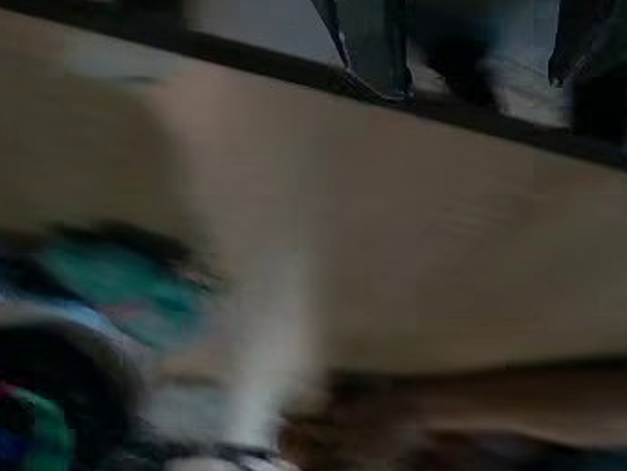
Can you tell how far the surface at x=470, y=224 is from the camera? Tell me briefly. Looks like 37.3 cm.
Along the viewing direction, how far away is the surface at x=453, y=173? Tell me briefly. About 32.1 cm.
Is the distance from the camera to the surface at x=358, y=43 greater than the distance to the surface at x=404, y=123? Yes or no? No.
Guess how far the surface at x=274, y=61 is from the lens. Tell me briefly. The camera is 27.6 cm from the surface at x=274, y=61.
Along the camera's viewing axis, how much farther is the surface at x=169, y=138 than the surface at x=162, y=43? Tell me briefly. The surface at x=169, y=138 sits 5.4 cm further back.
